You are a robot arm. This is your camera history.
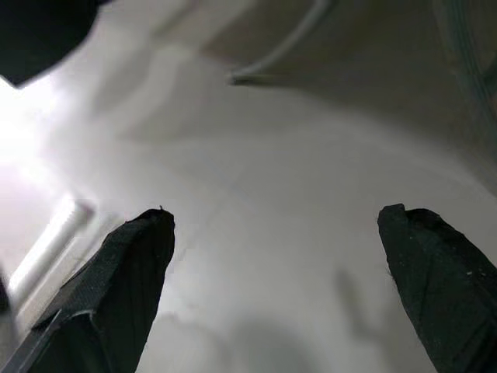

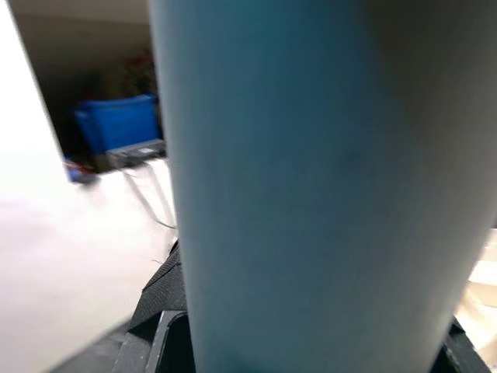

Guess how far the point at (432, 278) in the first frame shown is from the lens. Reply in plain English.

2.9 in.

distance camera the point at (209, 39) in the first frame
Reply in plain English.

I'd estimate 32.9 in.

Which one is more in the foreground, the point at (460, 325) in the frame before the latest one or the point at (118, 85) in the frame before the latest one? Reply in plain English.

Going with the point at (460, 325) in the frame before the latest one.

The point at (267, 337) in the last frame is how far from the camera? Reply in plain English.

I'd estimate 2.3 in.

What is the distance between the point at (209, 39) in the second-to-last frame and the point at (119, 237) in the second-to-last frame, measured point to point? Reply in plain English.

Around 33.8 in.

